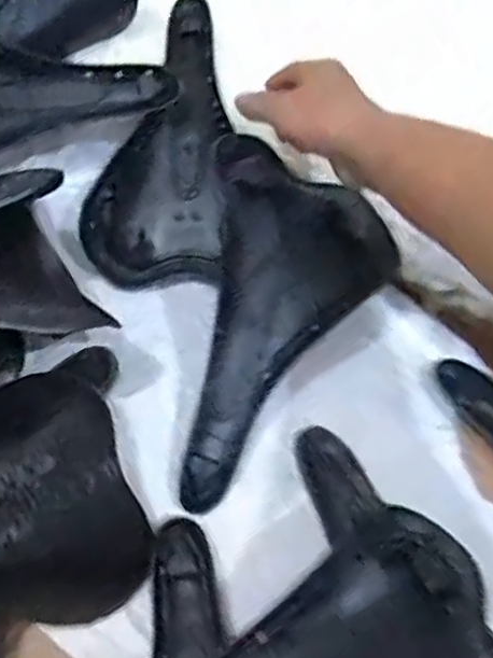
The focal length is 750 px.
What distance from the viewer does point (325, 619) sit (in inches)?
16.88

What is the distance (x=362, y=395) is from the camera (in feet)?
1.851

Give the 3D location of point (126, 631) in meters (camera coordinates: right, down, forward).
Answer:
(-0.074, 0.186, 0.462)

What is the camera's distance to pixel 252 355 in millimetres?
537

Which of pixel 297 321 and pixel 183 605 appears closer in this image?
pixel 183 605

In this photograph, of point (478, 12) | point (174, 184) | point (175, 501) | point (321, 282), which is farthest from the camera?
point (478, 12)

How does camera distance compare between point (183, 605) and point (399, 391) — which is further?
point (399, 391)

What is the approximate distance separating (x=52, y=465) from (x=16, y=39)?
1.230 ft

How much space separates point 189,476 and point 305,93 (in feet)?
0.861

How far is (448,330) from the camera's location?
588mm

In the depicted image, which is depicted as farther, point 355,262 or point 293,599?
point 355,262

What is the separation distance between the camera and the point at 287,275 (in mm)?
543

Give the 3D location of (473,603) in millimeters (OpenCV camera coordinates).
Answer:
(130, 158, 446)

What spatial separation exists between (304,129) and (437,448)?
0.247 meters

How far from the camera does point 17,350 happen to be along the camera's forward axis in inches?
20.14

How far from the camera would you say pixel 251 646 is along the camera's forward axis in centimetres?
42.7

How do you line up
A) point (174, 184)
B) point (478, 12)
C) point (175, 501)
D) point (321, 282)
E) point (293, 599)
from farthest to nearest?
point (478, 12) → point (174, 184) → point (321, 282) → point (175, 501) → point (293, 599)

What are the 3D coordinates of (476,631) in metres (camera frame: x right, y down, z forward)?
(0.128, 0.169, 0.434)

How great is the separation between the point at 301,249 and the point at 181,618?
0.262 m

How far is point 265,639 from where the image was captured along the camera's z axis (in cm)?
42.8

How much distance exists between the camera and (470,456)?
1.802ft

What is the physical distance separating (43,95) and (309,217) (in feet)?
0.835

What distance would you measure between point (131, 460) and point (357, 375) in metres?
0.181
